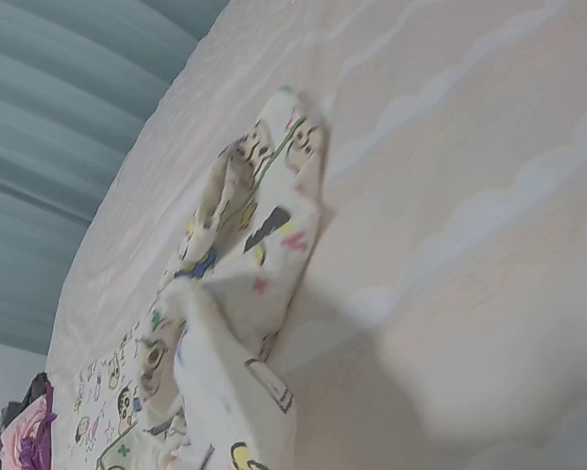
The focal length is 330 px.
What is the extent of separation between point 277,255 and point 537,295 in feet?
0.337

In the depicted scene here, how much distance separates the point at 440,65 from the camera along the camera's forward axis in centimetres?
16.4

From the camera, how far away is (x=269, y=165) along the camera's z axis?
0.767 ft

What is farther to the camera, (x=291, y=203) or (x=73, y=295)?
(x=73, y=295)

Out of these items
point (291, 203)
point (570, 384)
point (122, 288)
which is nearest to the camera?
point (570, 384)

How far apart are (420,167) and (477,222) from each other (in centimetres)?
4.0

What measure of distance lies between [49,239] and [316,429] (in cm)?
200.6

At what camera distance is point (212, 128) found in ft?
1.317

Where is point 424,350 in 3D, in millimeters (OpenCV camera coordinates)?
(46, 38, 104)

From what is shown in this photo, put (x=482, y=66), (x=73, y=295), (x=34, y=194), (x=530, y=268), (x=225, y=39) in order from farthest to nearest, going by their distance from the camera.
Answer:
(x=34, y=194) → (x=73, y=295) → (x=225, y=39) → (x=482, y=66) → (x=530, y=268)

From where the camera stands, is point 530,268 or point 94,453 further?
point 94,453

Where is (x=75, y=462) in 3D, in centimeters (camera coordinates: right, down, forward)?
(-32.0, 31.3, 33.6)

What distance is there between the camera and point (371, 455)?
0.312ft

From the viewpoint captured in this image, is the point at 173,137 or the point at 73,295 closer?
the point at 173,137

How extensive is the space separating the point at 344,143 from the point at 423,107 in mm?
47

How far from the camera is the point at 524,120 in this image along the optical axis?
0.386 feet

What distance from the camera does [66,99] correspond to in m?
1.204

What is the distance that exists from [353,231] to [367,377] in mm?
67

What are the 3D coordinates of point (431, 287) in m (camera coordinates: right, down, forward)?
(0.050, 0.017, 0.114)

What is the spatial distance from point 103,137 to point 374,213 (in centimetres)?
156.2

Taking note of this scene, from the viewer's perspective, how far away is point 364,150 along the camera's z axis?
0.570ft

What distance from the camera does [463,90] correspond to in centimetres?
14.6

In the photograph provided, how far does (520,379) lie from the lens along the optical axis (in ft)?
0.259
